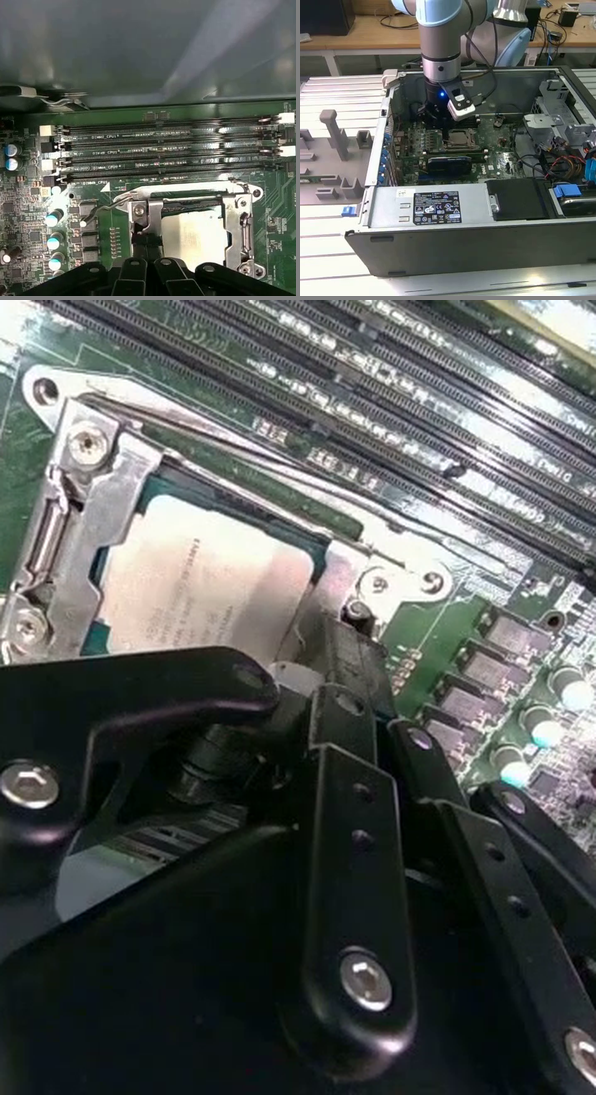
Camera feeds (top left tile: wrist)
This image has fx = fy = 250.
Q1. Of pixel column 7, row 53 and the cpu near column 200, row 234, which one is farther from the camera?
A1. The cpu near column 200, row 234

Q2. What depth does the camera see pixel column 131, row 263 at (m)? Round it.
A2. 0.11 m

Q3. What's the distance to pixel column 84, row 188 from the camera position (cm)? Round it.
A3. 16 cm

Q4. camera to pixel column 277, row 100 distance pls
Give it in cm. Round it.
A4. 18 cm

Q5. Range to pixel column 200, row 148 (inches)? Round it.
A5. 7 in

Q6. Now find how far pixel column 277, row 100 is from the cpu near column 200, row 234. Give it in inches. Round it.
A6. 4 in

